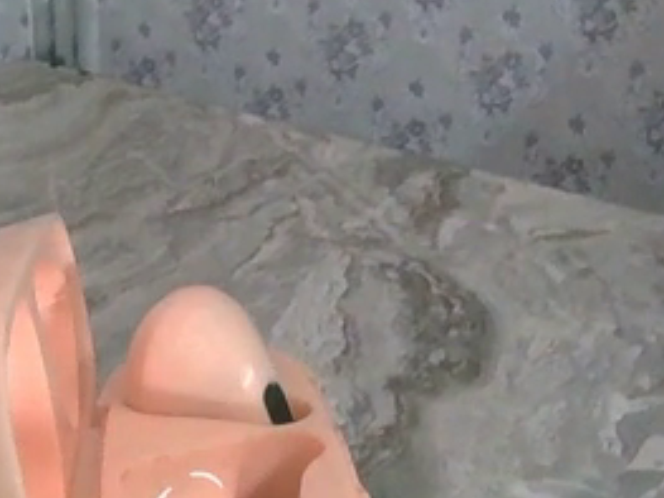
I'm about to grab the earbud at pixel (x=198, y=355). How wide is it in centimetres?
1.2 cm
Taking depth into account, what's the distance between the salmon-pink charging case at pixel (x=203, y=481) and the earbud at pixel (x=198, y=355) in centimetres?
1.3 cm
